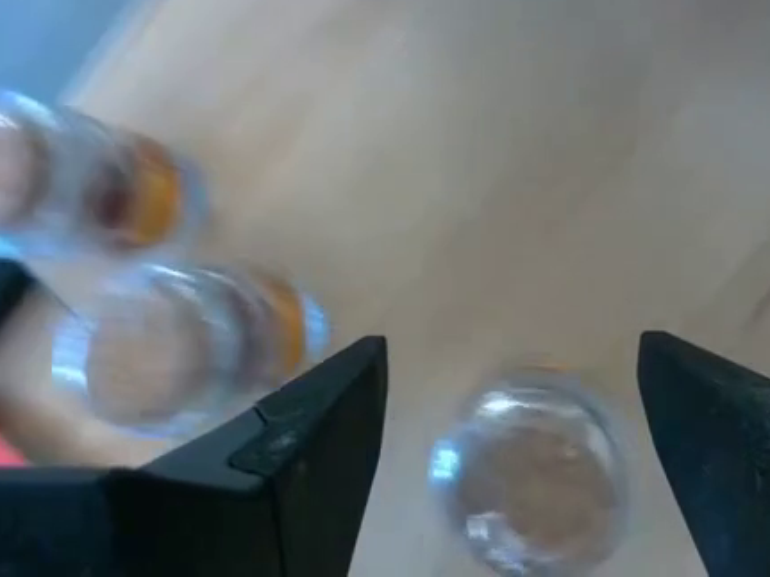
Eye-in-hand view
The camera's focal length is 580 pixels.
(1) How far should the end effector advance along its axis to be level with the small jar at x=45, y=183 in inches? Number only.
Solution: 1.5
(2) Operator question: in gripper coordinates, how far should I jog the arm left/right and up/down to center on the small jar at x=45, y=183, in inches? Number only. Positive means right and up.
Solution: (-4.3, 1.0)
